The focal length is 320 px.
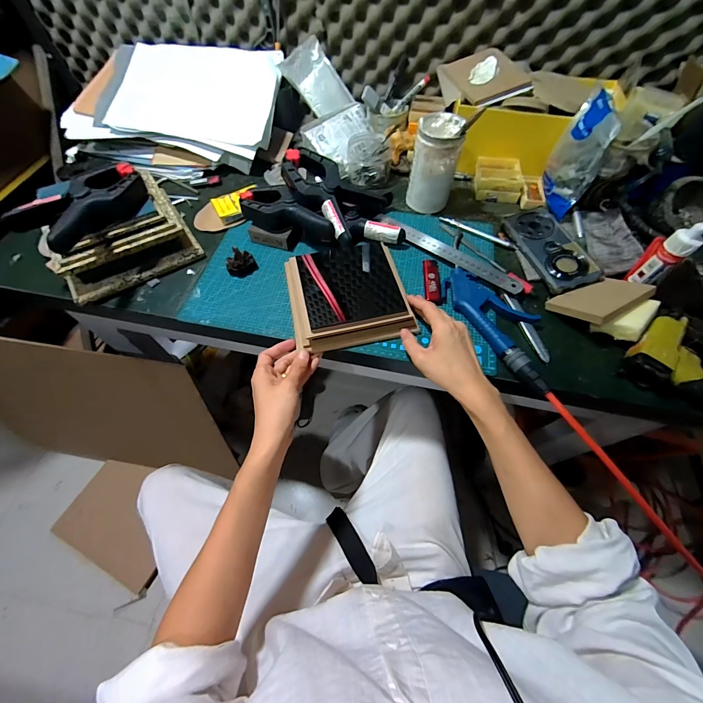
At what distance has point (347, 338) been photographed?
0.44m

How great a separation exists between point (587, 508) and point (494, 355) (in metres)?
0.65

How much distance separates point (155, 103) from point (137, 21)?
0.22 m

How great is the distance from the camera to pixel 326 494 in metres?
1.07

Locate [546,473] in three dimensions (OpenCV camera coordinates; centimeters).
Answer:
(21.0, 13.2, 34.4)

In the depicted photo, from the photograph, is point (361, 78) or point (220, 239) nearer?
point (220, 239)

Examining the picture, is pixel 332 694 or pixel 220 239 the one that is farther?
pixel 220 239

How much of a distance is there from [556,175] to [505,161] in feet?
0.34

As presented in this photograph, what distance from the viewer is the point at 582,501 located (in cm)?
78.8

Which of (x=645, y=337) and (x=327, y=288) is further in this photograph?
(x=327, y=288)

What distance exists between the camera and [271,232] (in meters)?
0.52

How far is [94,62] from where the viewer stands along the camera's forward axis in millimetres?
744

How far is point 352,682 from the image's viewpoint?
0.21 metres

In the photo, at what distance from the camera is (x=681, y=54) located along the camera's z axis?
53.1 centimetres

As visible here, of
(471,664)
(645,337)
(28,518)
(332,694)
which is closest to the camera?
(332,694)

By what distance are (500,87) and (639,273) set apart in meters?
0.38

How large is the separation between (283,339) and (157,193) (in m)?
0.32

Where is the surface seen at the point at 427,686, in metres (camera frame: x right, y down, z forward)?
(0.052, 0.229, 0.218)

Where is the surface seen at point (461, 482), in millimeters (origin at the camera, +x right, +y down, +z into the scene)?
(349, 413, 1010)

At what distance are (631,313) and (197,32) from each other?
0.94m

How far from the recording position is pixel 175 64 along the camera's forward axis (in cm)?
63.9

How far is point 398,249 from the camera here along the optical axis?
1.738ft

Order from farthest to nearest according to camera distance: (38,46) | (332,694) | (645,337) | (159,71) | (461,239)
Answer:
(38,46)
(159,71)
(461,239)
(645,337)
(332,694)
